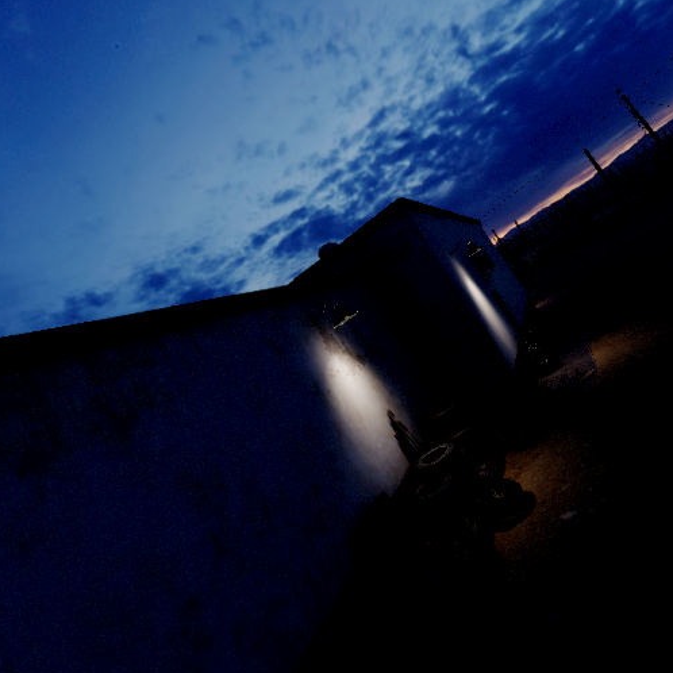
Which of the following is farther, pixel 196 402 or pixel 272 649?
pixel 196 402

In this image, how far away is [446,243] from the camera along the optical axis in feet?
35.2

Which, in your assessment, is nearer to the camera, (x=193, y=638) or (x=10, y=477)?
(x=10, y=477)

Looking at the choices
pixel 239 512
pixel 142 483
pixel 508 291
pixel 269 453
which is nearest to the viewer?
pixel 142 483

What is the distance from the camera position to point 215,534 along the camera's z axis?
151 inches

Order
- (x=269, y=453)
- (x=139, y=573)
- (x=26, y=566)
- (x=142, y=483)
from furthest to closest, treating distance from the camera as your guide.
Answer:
(x=269, y=453) → (x=142, y=483) → (x=139, y=573) → (x=26, y=566)

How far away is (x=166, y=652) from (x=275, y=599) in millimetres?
1072

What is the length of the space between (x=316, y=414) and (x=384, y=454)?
1.46 metres

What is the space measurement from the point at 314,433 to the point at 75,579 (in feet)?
9.98

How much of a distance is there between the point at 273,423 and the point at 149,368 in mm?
1583

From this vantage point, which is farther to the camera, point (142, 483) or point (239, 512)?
point (239, 512)

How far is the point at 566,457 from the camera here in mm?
6118

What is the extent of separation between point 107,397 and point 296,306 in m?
3.55

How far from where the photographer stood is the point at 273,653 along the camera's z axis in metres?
3.72

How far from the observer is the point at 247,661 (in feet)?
11.6

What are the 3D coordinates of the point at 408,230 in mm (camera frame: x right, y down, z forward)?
(1527, -2247, 9037)

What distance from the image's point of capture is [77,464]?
3240mm

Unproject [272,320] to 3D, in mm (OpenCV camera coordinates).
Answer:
(-907, -224, 6091)

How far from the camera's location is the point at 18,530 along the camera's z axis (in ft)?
9.15

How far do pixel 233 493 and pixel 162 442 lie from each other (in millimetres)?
840

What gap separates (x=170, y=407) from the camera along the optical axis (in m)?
4.10

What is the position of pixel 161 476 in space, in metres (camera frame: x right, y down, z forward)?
(-1.47, 1.17, 3.70)

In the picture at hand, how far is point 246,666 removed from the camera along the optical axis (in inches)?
138
